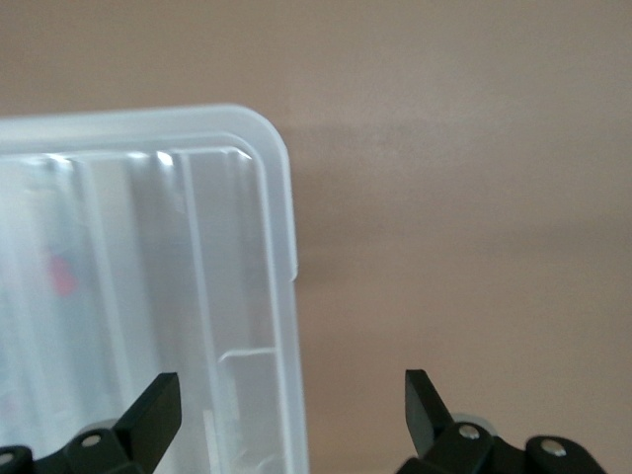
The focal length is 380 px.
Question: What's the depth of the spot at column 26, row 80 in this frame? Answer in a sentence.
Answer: The range from the camera to the spot at column 26, row 80 is 37.8 cm.

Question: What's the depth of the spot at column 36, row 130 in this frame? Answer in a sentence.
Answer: The range from the camera to the spot at column 36, row 130 is 22.4 cm.

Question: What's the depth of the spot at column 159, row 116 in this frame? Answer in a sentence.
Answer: The range from the camera to the spot at column 159, row 116 is 21.7 cm.

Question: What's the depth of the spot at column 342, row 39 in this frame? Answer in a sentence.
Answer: The range from the camera to the spot at column 342, row 39 is 36.7 cm.

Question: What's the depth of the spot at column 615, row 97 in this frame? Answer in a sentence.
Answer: The range from the camera to the spot at column 615, row 97 is 37.5 cm.

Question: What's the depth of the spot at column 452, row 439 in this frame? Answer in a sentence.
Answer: The range from the camera to the spot at column 452, row 439 is 10.1 cm.

